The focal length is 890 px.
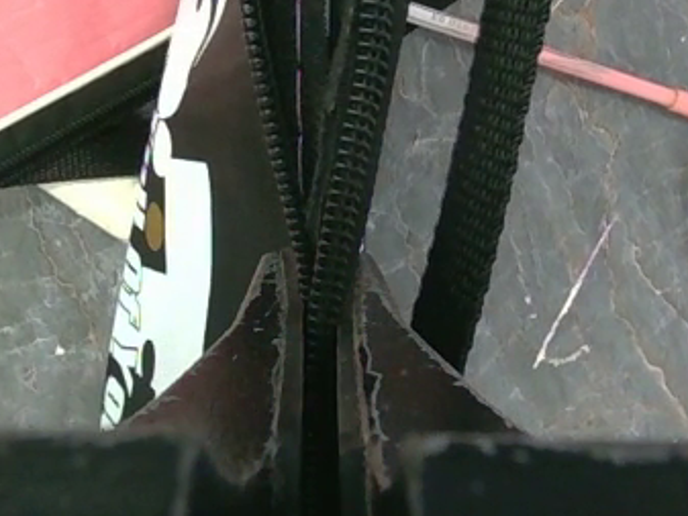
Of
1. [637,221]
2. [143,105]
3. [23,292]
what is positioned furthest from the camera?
[637,221]

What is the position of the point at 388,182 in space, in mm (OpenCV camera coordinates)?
(16, -28, 322)

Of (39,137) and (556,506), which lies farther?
(39,137)

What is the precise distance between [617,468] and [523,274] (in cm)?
31.7

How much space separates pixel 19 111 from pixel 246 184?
111mm

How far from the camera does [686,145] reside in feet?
1.17

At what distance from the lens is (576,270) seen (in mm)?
353

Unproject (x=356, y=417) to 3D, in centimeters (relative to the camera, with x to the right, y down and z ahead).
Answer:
(0.1, 1.5, 8.4)

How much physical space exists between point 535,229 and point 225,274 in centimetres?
19.5

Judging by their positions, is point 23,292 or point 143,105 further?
point 23,292

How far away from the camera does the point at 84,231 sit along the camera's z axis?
0.29 meters

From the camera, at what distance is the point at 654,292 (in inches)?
14.43

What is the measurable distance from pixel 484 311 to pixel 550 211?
0.05 metres

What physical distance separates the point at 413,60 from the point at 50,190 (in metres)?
0.13

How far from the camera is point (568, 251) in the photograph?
0.35m

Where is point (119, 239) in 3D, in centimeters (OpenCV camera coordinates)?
(-7.6, -0.7, 29.7)

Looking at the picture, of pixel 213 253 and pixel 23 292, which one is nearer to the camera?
pixel 213 253

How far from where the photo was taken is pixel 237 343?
10.2cm

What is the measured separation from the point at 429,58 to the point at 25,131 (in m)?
0.14

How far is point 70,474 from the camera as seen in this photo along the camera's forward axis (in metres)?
0.03

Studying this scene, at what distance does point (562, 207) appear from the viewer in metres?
0.35

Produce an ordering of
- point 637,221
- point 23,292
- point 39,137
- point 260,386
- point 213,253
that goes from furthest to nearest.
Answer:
point 637,221 > point 23,292 > point 39,137 > point 213,253 > point 260,386

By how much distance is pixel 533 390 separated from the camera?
35.7 centimetres
